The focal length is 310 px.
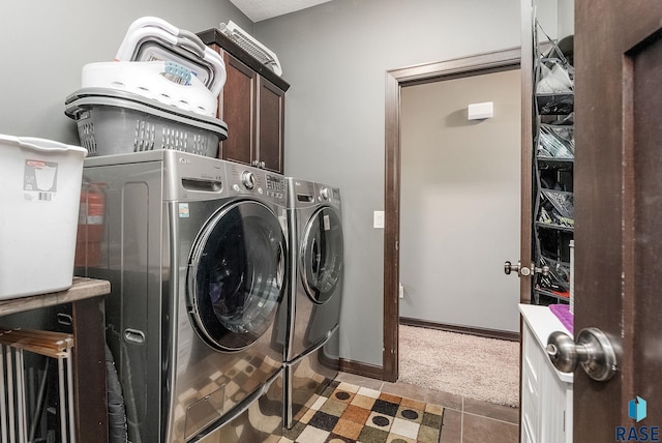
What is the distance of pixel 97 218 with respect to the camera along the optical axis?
46.2 inches

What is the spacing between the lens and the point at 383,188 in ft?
7.28

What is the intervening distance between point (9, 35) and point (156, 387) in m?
1.49

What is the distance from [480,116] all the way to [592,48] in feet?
8.98

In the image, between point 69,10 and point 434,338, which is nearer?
point 69,10

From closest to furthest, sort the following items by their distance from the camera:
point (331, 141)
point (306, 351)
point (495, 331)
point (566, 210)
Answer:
point (566, 210), point (306, 351), point (331, 141), point (495, 331)

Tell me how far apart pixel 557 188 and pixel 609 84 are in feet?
4.02

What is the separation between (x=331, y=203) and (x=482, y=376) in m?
1.66

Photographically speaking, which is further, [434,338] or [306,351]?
[434,338]

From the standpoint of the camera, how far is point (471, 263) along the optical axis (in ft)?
9.93

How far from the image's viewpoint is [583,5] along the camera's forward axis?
0.52 meters

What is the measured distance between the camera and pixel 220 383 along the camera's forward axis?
1207mm

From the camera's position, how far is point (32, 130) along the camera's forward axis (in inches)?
52.3

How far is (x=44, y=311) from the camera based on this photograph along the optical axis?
1.32 meters

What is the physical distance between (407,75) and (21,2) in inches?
78.8

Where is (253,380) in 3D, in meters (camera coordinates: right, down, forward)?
(-0.35, 0.72, 1.40)

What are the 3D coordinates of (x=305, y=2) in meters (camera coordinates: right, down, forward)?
(-0.19, -1.67, 2.38)

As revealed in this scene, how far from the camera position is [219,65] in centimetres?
153

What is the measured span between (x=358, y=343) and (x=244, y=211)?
149cm

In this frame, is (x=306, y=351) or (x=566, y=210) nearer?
(x=566, y=210)

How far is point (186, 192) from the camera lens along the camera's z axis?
1052 mm

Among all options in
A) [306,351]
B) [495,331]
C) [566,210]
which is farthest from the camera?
[495,331]

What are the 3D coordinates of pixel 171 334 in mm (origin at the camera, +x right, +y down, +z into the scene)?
(-519, 368, 1012)
